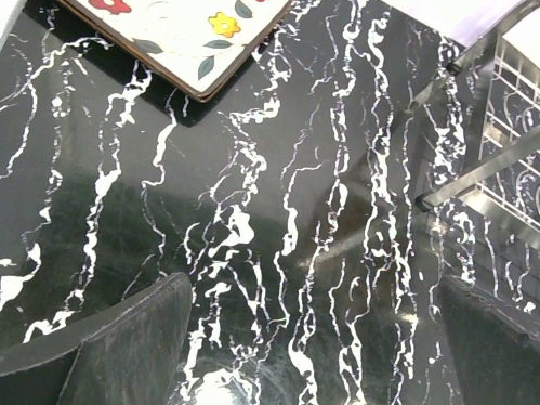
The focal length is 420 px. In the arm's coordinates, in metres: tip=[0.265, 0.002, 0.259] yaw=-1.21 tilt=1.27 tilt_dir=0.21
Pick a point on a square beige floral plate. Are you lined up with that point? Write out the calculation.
Square beige floral plate: pixel (193, 18)
Where the gripper would land if lowered vertically: (188, 343)
Offset right in the image ≈ -0.041 m
Offset up in the image ≈ 0.323 m
Image right, in the arm's axes = (cos(yaw), sin(yaw)) = (cos(-1.21), sin(-1.21)) = (0.353, -0.936)
Image up, in the arm's axes = (-sin(yaw), cos(yaw)) = (0.936, 0.353)
Move = offset right × image right + offset up × image up = -0.041 × (0.353, -0.936) + 0.323 × (0.936, 0.353) = (0.288, 0.152) m
Target = tip + move = (0.265, 0.002) + (0.288, 0.152) = (0.553, 0.154) m
Distance to move = √(0.288² + 0.152²) = 0.326 m
Lined up (within 0.02 m)? 0.326 ≥ 0.02, so no
